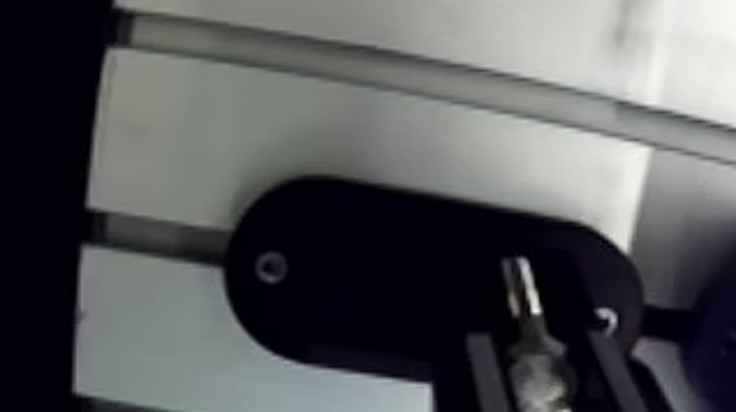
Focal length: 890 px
From the viewpoint of this photo, the spot at pixel (410, 369) is 0.210 m away.
Measured in 3D, the distance from the spot at pixel (410, 160) to the spot at pixel (575, 359) is 0.069 m.
The spot at pixel (410, 160) and the spot at pixel (575, 359) differ in depth, and the closer of them is the spot at pixel (575, 359).
The depth at the spot at pixel (711, 195) is 0.221 m.
Relative to the camera, the spot at pixel (156, 239) sits at a depth of 0.221 m.
